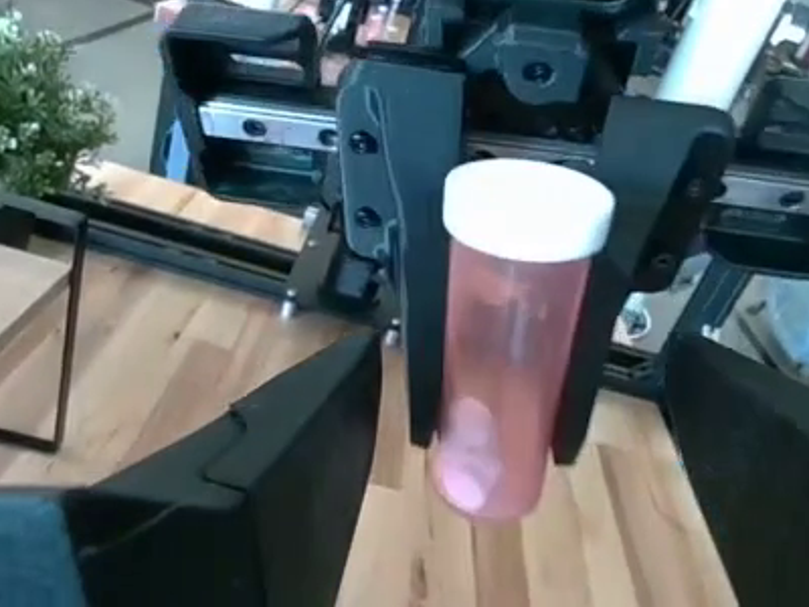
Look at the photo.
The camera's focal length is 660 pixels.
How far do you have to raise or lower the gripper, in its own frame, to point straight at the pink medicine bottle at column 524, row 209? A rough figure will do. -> up 25 millimeters
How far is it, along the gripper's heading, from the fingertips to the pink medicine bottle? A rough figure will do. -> 5 millimeters
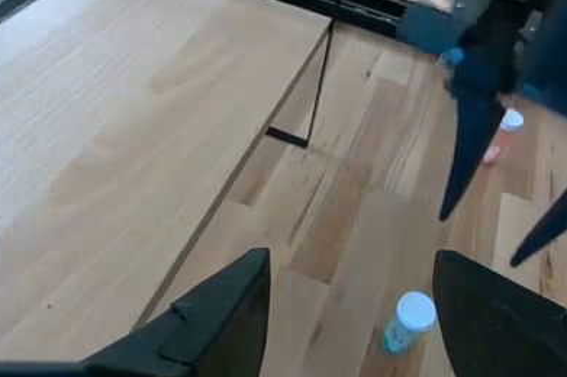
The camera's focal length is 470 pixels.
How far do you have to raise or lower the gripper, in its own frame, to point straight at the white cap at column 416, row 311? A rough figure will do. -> down 132 millimeters
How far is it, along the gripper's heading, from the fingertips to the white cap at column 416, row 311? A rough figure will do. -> 178 millimeters
